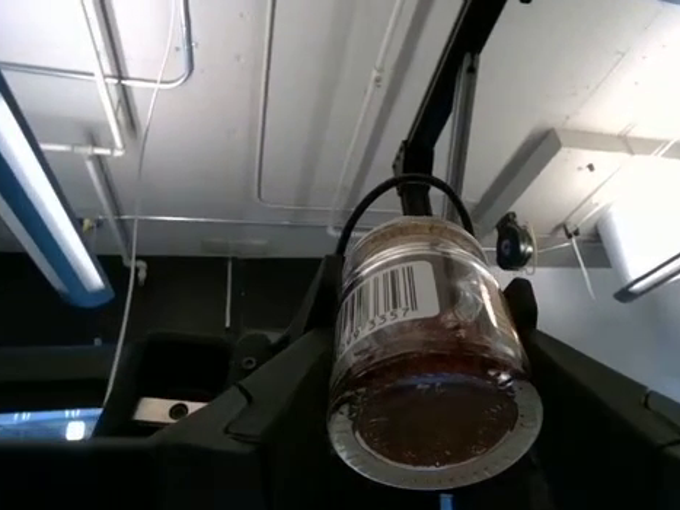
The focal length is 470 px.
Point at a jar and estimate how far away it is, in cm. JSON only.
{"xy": [433, 398], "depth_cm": 8.2}
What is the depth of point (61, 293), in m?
1.94
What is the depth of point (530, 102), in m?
2.58
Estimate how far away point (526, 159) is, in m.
3.02
